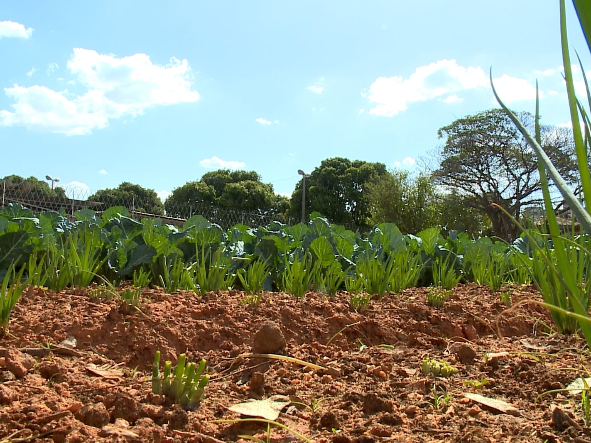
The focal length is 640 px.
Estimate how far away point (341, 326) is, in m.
1.286
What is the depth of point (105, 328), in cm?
114.9
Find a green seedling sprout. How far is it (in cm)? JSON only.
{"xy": [180, 381], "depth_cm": 83.3}
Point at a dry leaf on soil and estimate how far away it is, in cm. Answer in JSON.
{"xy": [494, 405], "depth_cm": 86.8}
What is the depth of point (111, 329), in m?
1.152
